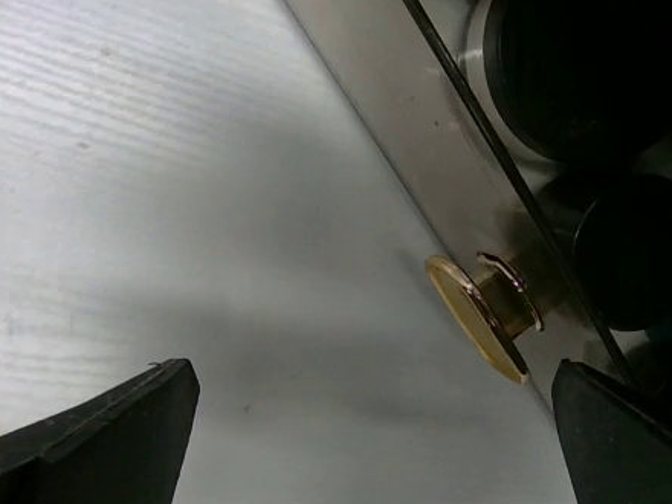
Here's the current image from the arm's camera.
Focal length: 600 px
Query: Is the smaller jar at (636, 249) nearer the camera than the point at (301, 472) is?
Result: Yes
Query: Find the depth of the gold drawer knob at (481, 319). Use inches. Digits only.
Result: 7
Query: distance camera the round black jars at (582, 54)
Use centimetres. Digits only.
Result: 15
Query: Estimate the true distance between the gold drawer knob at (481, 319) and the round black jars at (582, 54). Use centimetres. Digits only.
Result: 8
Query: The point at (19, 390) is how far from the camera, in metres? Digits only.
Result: 0.17
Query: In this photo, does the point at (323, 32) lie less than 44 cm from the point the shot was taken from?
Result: Yes
